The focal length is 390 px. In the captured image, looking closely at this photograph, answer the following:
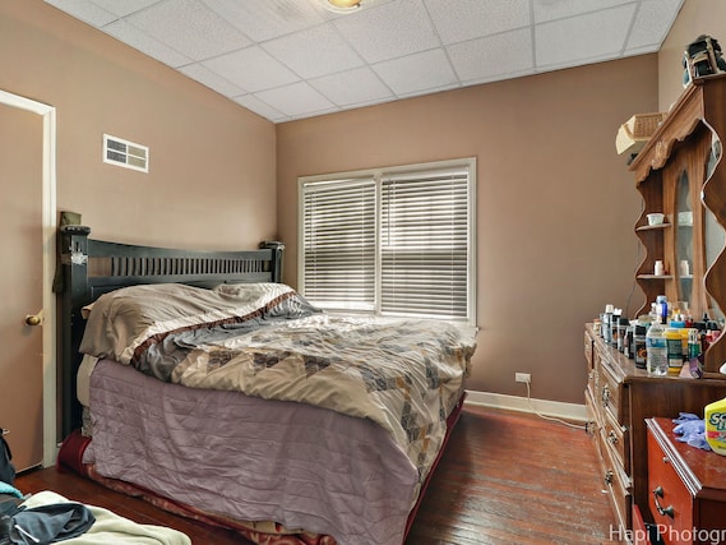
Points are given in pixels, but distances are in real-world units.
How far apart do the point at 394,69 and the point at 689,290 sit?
8.26ft

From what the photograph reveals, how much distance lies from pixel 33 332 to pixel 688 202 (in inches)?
144

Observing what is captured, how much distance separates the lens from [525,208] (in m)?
3.25

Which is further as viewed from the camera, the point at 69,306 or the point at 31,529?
the point at 69,306

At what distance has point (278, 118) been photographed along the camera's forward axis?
4.16 m

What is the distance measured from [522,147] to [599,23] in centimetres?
95

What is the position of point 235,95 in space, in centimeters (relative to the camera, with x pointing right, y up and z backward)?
(-118, 164, -362)

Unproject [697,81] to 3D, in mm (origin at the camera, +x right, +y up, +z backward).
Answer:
(1207, 690, -1382)

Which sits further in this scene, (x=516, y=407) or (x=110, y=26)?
(x=516, y=407)

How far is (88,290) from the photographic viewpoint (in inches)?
96.7

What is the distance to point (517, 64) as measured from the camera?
9.96 ft

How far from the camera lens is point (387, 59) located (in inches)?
117

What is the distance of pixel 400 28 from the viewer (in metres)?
2.60

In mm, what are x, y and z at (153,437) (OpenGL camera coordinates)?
(-1000, -788, -1874)

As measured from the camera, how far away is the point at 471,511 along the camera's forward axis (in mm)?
1891

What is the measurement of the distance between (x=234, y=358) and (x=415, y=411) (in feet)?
2.89

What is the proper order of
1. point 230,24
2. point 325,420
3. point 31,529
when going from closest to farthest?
1. point 31,529
2. point 325,420
3. point 230,24

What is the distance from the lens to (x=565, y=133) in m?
3.11

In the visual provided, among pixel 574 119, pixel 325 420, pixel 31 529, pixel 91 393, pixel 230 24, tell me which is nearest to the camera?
pixel 31 529

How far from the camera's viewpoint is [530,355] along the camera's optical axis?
10.6ft

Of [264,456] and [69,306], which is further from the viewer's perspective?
[69,306]

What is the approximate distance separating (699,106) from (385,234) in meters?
2.63

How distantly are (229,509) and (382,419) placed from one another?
833mm
